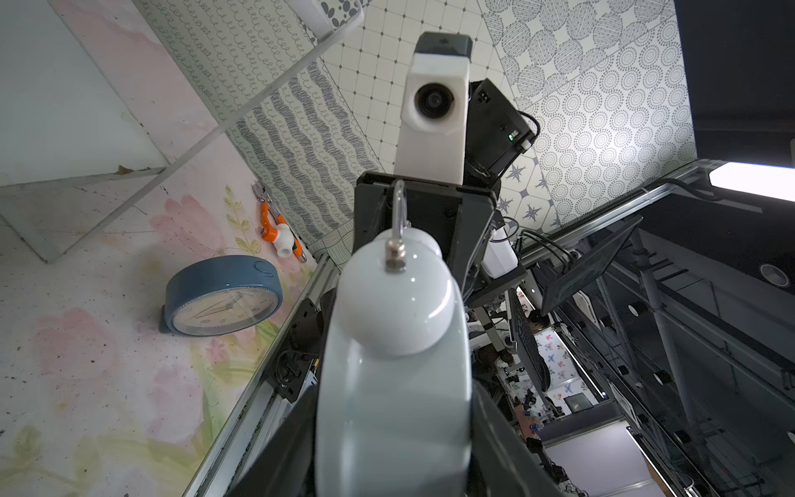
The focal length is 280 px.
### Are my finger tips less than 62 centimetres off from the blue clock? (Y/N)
Y

